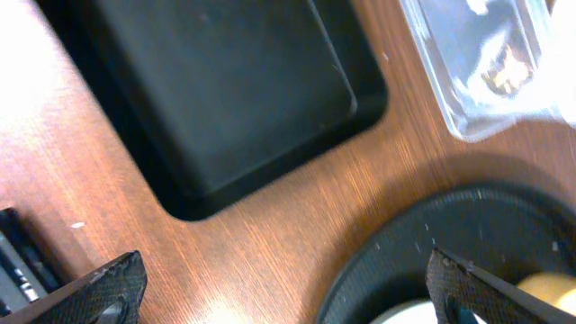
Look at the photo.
Operator: Identify the one closer to the camera: pixel (55, 122) or pixel (317, 252).
Robot: Pixel (55, 122) is closest.
Operator: Guess how far pixel (286, 50) is from the lens.
Robot: I'd say 245 millimetres.
Operator: I'm trying to figure out if pixel (90, 283) or pixel (49, 91) is closer to the camera. Which?
Robot: The closer one is pixel (90, 283).
Operator: Tell me the distance from the viewpoint to pixel (342, 243).
Robot: Roughly 277 millimetres.
Operator: Estimate the distance that separates pixel (55, 122) and pixel (317, 252).
Robot: approx 238 millimetres
